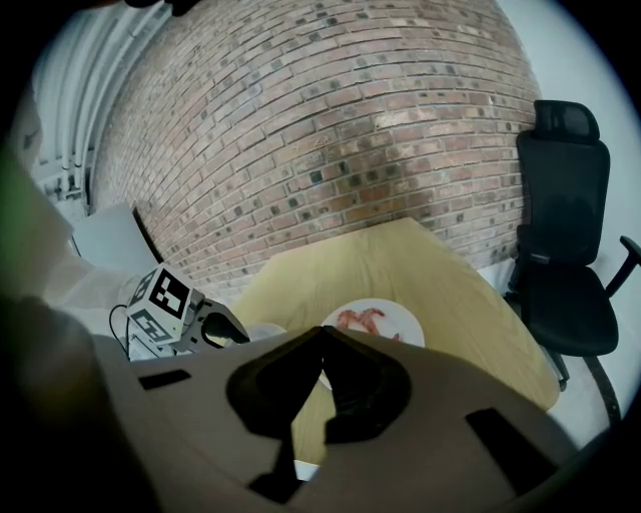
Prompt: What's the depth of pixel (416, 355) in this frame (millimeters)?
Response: 60 millimeters.

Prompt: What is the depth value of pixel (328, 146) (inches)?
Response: 18.2 inches.

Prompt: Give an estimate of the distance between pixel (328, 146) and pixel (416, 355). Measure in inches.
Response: 22.8 inches.

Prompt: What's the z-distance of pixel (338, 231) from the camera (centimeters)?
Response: 61.0 centimeters.

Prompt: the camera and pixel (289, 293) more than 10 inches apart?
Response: Yep.

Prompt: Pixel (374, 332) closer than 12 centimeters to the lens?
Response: Nope.

